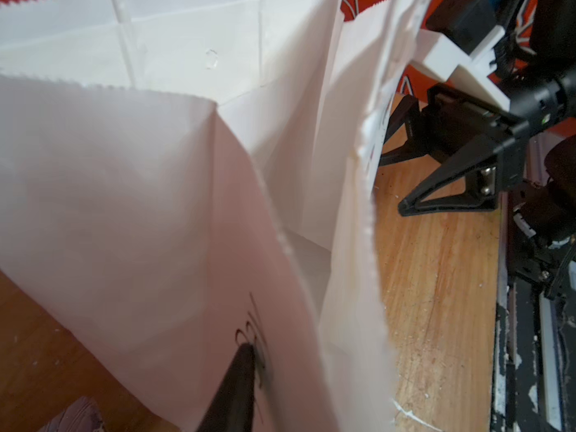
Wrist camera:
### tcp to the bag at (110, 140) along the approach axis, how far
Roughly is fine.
1 centimetre

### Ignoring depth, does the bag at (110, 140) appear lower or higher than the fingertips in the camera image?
Higher

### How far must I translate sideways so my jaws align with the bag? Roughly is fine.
Left: 5 centimetres

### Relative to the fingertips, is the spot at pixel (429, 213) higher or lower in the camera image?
Higher

